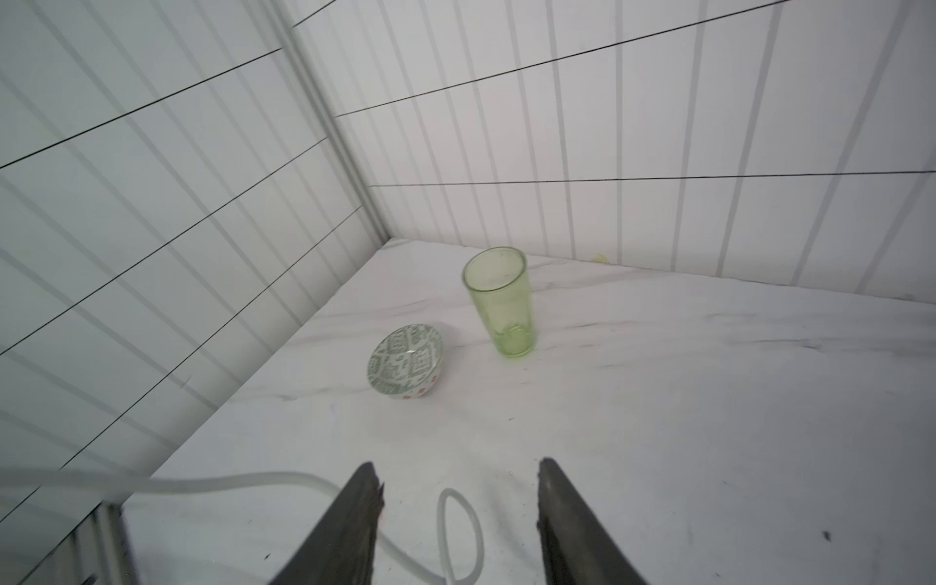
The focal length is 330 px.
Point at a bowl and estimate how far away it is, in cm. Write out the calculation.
Location: (404, 364)
Endpoints: (371, 356), (440, 365)
Apparent size = sqrt((440 - 371)^2 + (365 - 356)^2) = 70 px
Physical size ≈ 10.8 cm
Depth = focal length * physical size / apparent size = 330 * 10.8 / 70 = 50.9 cm
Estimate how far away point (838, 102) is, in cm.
31.4
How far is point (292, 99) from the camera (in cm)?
67.4
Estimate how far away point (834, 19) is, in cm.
28.7
